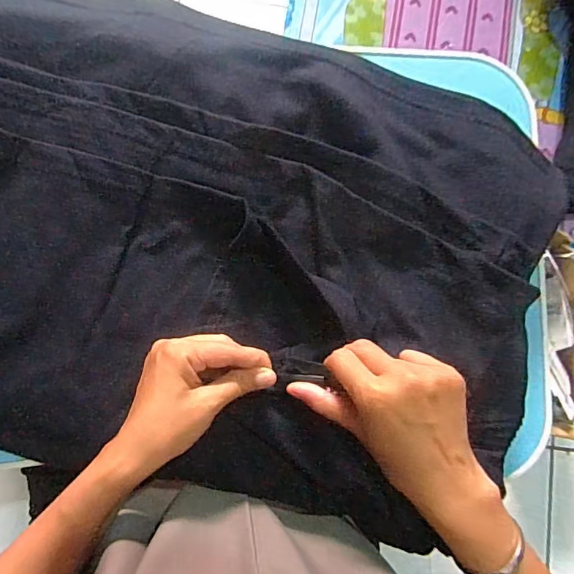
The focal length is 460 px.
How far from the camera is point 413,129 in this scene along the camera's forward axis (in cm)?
41.5

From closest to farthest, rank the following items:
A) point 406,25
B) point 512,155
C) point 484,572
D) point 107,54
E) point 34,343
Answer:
1. point 484,572
2. point 34,343
3. point 107,54
4. point 512,155
5. point 406,25

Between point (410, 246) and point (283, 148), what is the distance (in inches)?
5.08

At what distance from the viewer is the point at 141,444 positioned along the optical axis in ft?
0.915

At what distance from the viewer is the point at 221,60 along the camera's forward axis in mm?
399

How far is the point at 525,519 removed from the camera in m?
0.660

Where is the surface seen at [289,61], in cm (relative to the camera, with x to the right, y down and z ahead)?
(-0.3, -18.8, 40.9)

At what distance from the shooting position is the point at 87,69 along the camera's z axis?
1.233 ft

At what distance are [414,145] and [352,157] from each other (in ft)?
0.189

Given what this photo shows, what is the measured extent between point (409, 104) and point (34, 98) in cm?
31.4

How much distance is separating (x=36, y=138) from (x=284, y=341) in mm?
260

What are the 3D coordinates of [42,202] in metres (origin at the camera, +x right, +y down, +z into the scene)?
(-0.199, -0.068, 0.349)

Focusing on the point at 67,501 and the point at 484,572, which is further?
the point at 484,572

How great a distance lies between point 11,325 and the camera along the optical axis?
338 millimetres

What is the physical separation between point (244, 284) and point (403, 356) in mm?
132

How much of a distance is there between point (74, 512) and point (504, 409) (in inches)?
13.05

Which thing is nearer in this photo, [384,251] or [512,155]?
[384,251]

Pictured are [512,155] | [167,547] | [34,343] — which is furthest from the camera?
[512,155]

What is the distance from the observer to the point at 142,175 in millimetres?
372

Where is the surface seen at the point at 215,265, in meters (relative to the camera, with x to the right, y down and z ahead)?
(-0.061, -0.016, 0.369)

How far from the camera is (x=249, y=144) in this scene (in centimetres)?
38.6

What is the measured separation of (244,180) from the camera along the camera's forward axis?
380mm

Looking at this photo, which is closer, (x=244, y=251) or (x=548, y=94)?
(x=244, y=251)
